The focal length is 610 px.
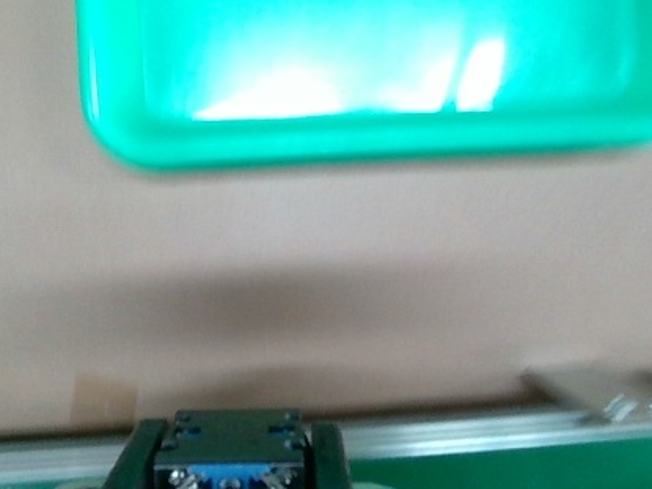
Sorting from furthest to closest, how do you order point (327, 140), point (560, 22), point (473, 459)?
1. point (560, 22)
2. point (327, 140)
3. point (473, 459)

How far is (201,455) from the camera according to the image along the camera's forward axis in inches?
5.28

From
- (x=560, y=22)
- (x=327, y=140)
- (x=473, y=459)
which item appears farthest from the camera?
(x=560, y=22)

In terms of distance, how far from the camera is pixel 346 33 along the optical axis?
266mm

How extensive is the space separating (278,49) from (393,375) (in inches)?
6.02

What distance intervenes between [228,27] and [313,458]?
0.639ft

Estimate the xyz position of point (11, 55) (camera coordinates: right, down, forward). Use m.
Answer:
(-0.140, -0.084, 0.260)

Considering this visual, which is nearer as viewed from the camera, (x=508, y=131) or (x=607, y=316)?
(x=508, y=131)

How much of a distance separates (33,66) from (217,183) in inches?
3.84

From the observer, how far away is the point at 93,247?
26.7 cm

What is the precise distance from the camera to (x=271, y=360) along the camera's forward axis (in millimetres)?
273

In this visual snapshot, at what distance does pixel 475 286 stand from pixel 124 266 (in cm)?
15.6

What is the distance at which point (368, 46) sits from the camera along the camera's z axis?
26.6 centimetres

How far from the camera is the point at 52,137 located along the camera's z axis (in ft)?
0.86

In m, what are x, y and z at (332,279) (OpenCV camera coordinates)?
(0.002, 0.015, 0.272)

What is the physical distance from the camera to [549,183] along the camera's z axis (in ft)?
0.90

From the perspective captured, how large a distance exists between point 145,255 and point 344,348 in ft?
0.32

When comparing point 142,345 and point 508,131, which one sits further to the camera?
point 142,345

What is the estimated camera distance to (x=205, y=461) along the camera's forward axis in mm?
131

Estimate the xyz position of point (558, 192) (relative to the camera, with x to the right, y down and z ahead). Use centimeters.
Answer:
(10.1, -2.3, 27.3)

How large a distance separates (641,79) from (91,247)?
25.0 centimetres

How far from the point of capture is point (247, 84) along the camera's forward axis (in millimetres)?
265
